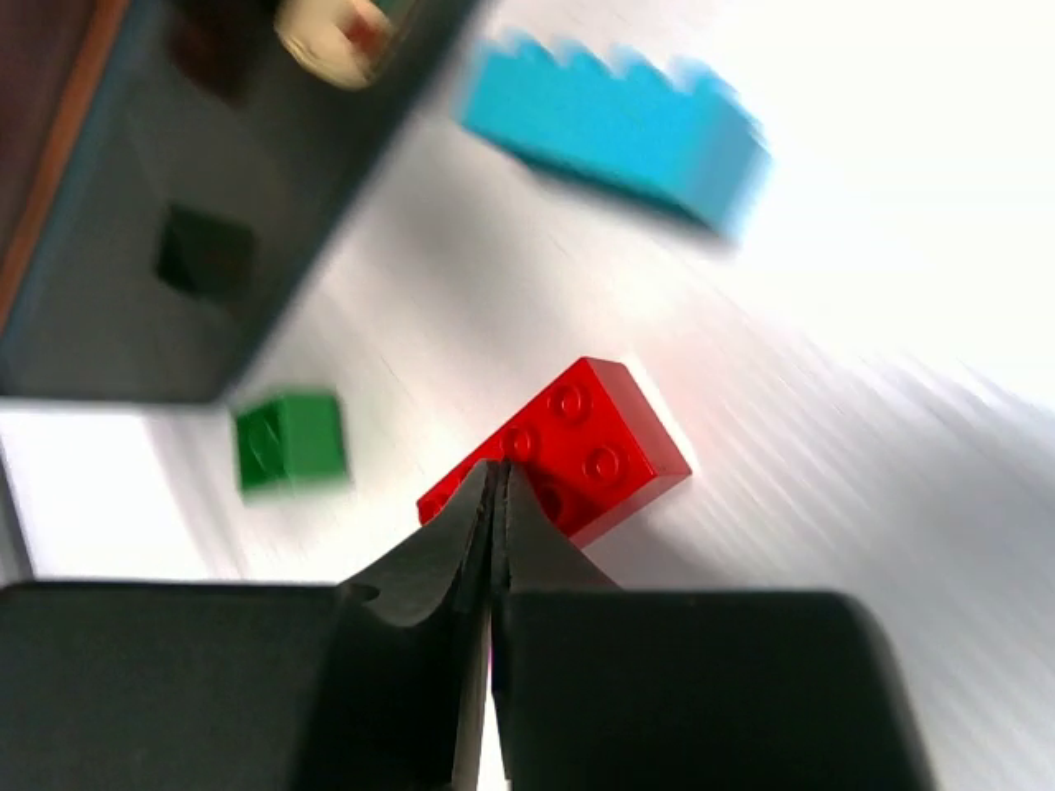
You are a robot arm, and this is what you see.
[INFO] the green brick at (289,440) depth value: 203 millimeters
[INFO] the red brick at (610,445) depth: 136 millimeters
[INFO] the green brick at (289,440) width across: 37 millimeters
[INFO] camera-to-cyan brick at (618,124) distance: 126 millimeters
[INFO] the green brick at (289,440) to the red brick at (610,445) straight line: 114 millimeters
